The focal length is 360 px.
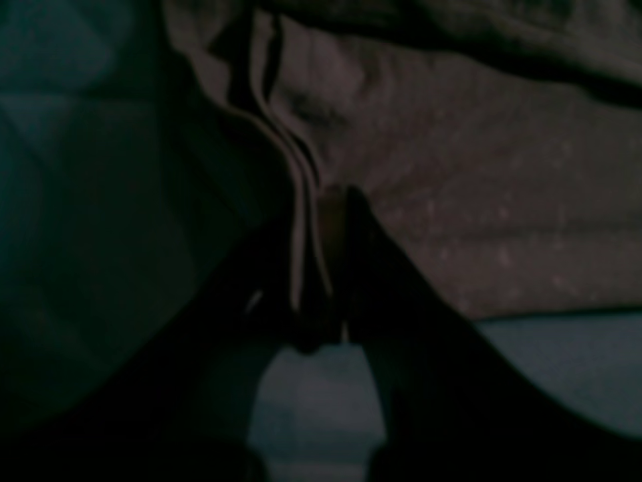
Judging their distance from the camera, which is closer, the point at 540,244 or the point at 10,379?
the point at 10,379

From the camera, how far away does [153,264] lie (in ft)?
0.35

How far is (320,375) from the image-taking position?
0.12 m

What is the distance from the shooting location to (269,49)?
108 mm

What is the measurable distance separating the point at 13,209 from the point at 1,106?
0.088 ft

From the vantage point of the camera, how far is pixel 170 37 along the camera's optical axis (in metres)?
0.10

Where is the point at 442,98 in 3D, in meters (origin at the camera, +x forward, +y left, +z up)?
(0.129, -0.043, 0.051)

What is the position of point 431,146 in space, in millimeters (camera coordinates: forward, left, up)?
(129, -39, 34)

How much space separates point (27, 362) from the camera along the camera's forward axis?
100 millimetres

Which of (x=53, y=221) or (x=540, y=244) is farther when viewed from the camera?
(x=540, y=244)

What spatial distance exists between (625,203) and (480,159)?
73 millimetres

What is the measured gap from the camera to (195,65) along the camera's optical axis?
0.341ft

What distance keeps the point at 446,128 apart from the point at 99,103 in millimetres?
110

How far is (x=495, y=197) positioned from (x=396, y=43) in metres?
0.07

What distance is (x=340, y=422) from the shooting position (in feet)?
0.41

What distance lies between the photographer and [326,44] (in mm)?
116

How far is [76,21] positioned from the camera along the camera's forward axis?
9.7 cm

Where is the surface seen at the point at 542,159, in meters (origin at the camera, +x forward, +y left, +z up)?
(0.141, -0.087, 0.032)

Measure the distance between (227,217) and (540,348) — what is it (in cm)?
13.3

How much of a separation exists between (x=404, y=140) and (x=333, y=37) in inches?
1.58

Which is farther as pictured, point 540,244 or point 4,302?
point 540,244
